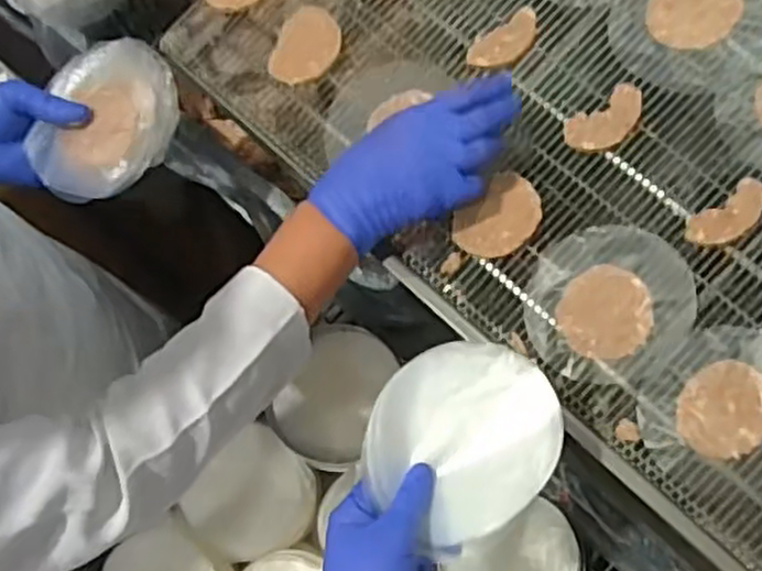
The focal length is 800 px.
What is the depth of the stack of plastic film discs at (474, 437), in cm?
51.7
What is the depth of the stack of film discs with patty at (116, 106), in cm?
67.5
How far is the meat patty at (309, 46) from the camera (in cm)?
67.8
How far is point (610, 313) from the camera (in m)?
0.60
